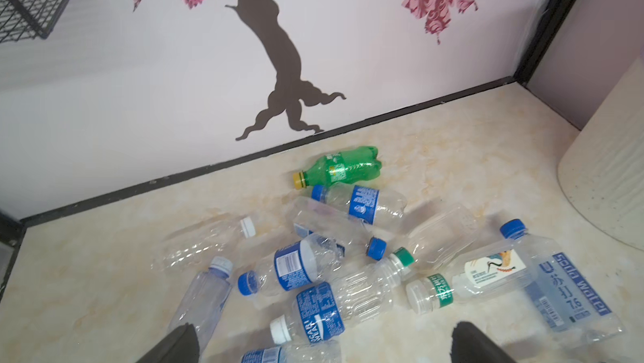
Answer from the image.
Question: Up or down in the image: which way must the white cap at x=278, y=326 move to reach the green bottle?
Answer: up

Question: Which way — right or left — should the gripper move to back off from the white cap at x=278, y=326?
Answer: right

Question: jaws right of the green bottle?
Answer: no

